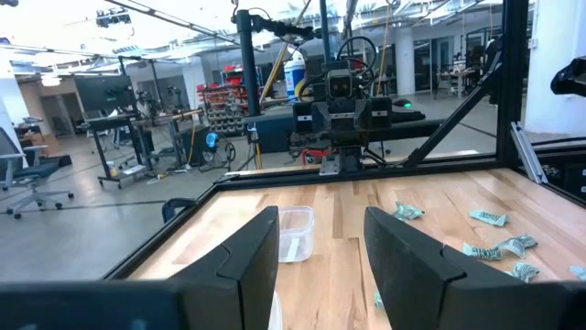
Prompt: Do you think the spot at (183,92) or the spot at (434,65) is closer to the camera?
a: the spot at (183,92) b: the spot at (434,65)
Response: b

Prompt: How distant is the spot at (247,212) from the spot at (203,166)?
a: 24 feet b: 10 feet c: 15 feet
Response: b

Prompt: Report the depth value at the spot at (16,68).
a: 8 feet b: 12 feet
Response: b

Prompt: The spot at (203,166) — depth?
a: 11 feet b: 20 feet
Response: a

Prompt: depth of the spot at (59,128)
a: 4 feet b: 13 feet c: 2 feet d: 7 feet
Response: b

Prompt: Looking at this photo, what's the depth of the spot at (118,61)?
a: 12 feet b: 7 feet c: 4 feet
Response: a

